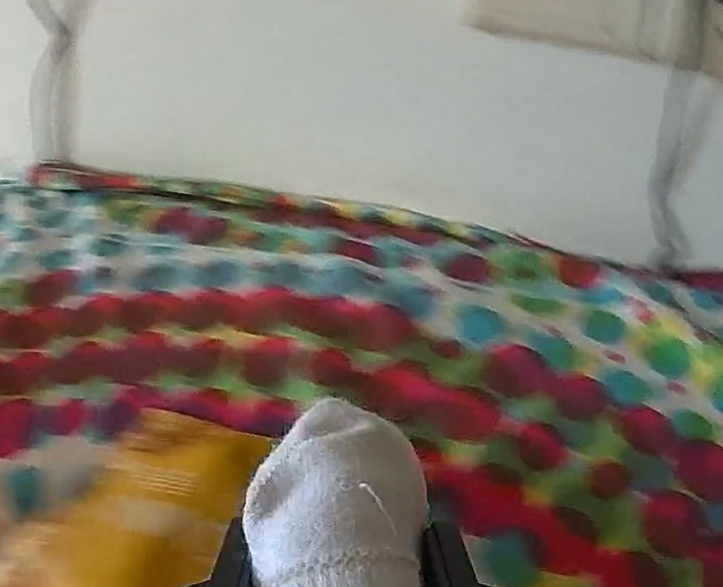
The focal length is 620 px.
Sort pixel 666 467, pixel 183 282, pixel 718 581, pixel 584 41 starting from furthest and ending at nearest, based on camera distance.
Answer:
pixel 183 282 → pixel 584 41 → pixel 666 467 → pixel 718 581

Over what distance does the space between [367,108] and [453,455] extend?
0.188 meters

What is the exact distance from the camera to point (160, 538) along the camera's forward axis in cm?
13.1

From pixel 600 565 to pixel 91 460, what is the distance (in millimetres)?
193

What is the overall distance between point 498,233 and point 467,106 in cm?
7.4

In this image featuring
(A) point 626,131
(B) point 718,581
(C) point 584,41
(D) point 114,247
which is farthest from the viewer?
(D) point 114,247

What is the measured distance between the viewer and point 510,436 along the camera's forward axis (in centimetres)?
22.6

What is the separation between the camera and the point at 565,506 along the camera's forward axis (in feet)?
0.657

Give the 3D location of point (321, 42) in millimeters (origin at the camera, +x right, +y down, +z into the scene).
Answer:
(-20, -131, 302)

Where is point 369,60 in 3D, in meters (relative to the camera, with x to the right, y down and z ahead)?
(0.004, -0.120, 0.301)

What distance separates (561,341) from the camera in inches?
10.57

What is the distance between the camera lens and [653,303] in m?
0.279

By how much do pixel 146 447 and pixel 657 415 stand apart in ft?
0.647

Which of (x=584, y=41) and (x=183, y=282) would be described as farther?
(x=183, y=282)

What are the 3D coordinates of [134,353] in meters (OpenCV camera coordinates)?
(-0.104, 0.026, 0.269)

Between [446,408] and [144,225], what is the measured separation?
0.219 metres

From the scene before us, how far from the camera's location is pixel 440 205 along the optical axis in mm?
339

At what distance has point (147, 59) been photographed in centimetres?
33.8

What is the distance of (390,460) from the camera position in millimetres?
107

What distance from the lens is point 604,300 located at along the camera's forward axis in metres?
0.290

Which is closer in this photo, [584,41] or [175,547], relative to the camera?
[175,547]

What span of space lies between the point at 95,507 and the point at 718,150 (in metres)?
0.300

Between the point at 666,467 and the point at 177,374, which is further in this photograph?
the point at 177,374
